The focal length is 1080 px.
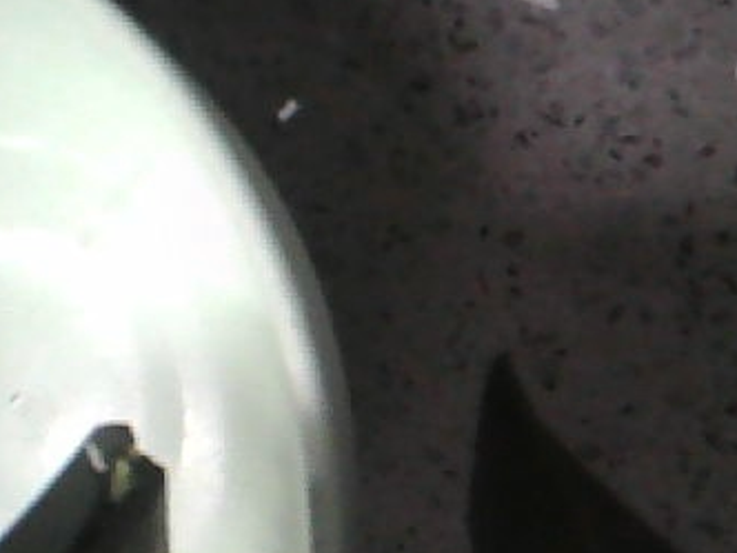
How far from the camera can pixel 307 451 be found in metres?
0.103

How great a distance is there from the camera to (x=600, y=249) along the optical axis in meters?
0.141

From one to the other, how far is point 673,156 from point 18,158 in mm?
93

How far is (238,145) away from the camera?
10.7 centimetres

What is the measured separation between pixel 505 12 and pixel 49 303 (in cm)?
7.9

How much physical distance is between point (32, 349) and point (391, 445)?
2.22 inches

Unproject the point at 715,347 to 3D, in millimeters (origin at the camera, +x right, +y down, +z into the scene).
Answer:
(43, 9, 138)

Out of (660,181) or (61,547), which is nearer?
(61,547)

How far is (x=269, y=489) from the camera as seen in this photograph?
15.1 centimetres

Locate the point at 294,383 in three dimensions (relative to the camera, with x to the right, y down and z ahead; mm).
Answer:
(-7, 10, 102)

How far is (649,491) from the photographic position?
0.141m

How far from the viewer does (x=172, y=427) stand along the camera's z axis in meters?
0.156

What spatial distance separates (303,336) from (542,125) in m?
0.055

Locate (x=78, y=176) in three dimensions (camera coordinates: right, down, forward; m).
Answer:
(-0.043, -0.015, 0.158)

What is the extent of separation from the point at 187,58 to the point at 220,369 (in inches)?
1.76

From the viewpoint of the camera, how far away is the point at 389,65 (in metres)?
0.146

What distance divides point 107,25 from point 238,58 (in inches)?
1.98

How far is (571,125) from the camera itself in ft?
0.461

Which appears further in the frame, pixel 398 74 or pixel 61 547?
pixel 398 74

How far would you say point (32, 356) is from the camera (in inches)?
6.39
